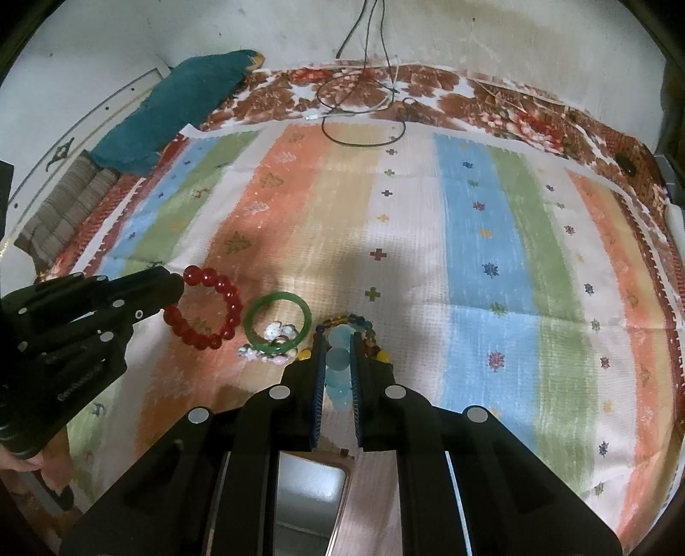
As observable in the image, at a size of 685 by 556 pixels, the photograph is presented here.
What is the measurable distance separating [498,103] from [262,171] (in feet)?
2.128

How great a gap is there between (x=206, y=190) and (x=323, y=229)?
0.252 meters

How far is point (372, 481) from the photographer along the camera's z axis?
18.2 centimetres

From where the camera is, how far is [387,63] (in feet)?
1.973

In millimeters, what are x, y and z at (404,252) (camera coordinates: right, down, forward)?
(75, -34, 309)

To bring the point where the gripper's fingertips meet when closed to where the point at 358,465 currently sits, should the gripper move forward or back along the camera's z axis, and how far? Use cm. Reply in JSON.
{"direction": "forward", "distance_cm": 6.3}

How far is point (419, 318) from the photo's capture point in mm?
262

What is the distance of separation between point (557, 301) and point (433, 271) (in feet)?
0.586

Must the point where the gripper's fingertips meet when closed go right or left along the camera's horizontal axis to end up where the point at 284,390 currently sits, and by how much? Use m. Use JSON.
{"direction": "left", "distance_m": 0.019}

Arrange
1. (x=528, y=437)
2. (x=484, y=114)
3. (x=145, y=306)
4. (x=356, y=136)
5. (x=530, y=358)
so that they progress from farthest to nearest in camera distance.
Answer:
(x=484, y=114), (x=356, y=136), (x=530, y=358), (x=528, y=437), (x=145, y=306)

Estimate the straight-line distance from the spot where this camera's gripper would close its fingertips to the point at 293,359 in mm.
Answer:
143

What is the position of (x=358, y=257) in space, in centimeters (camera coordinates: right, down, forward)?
(2.0, -2.6, 31.0)

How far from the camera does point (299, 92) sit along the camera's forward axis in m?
0.595

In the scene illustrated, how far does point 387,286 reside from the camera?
0.937 ft

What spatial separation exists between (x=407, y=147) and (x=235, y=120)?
476 millimetres

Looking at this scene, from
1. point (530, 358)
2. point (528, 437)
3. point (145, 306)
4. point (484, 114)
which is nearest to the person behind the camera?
point (145, 306)

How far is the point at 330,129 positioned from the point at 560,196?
0.486 metres

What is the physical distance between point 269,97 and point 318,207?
525mm

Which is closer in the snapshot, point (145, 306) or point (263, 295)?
point (145, 306)

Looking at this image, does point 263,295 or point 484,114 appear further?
point 484,114

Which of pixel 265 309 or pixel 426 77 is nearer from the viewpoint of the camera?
pixel 265 309

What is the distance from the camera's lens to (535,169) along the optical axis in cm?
40.0

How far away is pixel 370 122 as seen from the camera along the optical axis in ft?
1.614

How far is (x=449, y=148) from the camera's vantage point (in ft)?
1.410

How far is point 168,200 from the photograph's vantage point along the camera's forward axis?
0.420 m

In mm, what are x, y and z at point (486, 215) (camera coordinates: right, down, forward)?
(210, -94, 334)

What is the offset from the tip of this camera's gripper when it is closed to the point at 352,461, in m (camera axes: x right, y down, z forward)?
(0.009, 0.127, 0.067)
